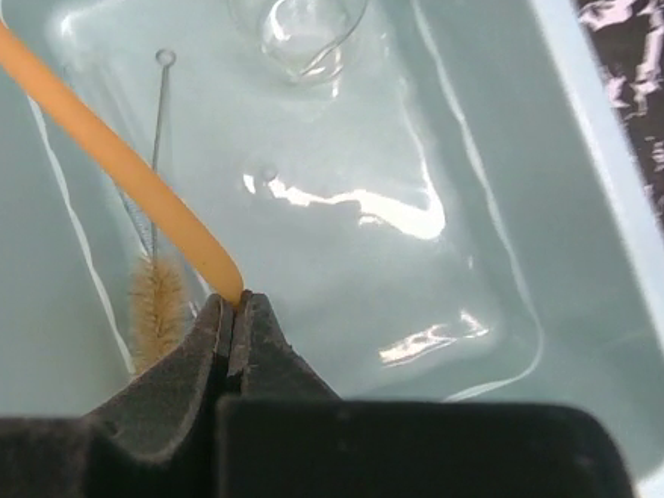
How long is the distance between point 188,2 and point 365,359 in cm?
20.2

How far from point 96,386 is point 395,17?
0.217 meters

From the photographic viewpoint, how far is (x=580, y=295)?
0.234 metres

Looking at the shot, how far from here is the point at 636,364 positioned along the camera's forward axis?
0.206 m

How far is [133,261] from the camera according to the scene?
12.72 inches

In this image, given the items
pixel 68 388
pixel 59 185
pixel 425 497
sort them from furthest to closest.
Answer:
pixel 59 185 → pixel 68 388 → pixel 425 497

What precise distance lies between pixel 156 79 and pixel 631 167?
230 mm

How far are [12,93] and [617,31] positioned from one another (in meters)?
0.290

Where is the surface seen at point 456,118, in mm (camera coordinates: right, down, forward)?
(54, -58, 298)

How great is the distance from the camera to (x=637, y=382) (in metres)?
0.206

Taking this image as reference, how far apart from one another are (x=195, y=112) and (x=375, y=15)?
10.2 cm

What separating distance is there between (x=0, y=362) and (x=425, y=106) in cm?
21.8

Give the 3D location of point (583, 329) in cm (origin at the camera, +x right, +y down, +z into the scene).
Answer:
(8.8, 2.8, 24.2)

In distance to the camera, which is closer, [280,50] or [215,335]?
[215,335]

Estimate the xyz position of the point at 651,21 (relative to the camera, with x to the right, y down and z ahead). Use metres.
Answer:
(0.155, -0.111, 0.331)

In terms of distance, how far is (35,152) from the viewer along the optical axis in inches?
11.08

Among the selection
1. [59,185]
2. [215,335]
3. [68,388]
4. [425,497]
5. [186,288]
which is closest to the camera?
[425,497]

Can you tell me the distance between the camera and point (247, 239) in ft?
1.086

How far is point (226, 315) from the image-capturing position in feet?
0.408

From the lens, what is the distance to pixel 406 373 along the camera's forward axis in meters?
0.331

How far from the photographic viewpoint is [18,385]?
21.1cm

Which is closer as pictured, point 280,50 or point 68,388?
point 68,388

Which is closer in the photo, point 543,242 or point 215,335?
point 215,335
